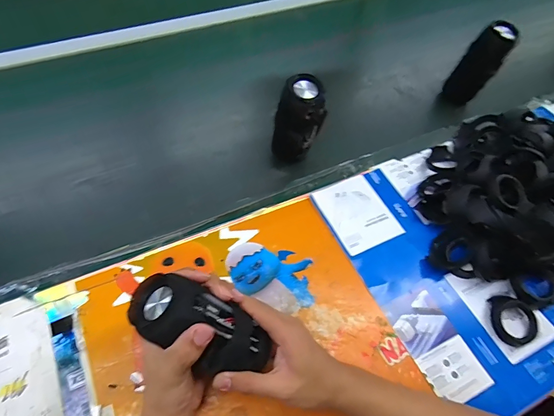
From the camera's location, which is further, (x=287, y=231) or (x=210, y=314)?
(x=287, y=231)

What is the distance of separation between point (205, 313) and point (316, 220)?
0.887 ft

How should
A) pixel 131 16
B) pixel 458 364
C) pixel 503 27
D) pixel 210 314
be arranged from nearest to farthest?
1. pixel 210 314
2. pixel 458 364
3. pixel 503 27
4. pixel 131 16

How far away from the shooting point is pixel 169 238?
1.681ft

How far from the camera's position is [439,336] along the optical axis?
0.480 metres

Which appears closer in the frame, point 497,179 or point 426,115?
point 497,179

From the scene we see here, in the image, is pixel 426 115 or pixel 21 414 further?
pixel 426 115

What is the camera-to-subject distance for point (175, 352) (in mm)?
301

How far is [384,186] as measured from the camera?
60.8 cm

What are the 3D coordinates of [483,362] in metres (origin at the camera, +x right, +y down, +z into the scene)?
(0.261, 0.197, 0.469)

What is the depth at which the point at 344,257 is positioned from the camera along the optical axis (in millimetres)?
523

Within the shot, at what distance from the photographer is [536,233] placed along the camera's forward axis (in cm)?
52.3

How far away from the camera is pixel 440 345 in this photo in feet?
1.557

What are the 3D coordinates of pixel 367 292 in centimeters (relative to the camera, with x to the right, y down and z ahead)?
(12.5, 11.8, 50.1)

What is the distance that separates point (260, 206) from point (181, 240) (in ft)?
0.451

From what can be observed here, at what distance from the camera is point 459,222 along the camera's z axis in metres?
0.522

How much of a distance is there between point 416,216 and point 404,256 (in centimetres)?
7.4

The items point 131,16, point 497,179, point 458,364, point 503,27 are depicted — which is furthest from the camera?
point 131,16

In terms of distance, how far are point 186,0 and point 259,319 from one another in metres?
1.298

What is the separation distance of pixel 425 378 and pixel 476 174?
305 mm

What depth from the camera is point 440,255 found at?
1.735 feet

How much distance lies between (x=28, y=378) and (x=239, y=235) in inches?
12.30

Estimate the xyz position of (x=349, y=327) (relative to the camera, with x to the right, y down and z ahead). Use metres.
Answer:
(0.095, 0.157, 0.472)
